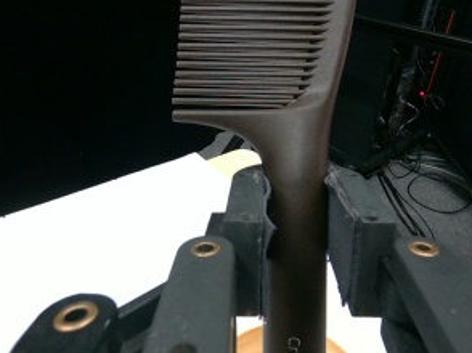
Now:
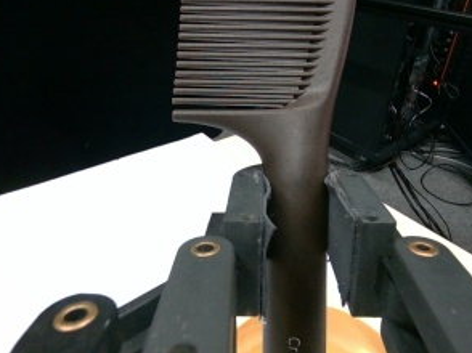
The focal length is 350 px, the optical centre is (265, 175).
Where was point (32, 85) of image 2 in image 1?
[36, 109]
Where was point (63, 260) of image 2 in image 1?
[69, 279]
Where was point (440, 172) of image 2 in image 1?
[426, 180]
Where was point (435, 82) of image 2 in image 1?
[422, 93]
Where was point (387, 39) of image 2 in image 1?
[375, 52]
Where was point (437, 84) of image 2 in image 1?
[423, 95]
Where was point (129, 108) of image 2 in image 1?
[127, 128]
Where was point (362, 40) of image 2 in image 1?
[350, 53]
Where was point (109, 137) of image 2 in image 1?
[108, 155]
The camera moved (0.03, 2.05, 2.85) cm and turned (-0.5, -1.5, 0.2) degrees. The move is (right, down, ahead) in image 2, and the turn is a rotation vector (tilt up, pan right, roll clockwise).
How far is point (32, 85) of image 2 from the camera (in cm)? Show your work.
In image 1: (36, 109)
Lens distortion: small
Without the rotation = (36, 109) rotated by (0.5, 1.5, -0.2) degrees = (48, 108)
Parallax in y = 108 - 85 = 23 px
Pixels from centre = 108 - 175 = -67 px
Depth = (focal length × move down - pixels from centre × move ahead) / parallax = (350 × 2.05 - (-67) × 2.85) / 23 = (717.5 - (-190.95)) / 23 = 908.45 / 23 = 39.5 cm
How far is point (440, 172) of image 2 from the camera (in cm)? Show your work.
In image 1: (426, 180)
Lens distortion: small
Without the rotation = (426, 180) rotated by (0.5, 1.5, -0.2) degrees = (437, 176)
Parallax in y = 176 - 172 = 4 px, too small to triangulate
Estimated depth ≈ 160.5 cm
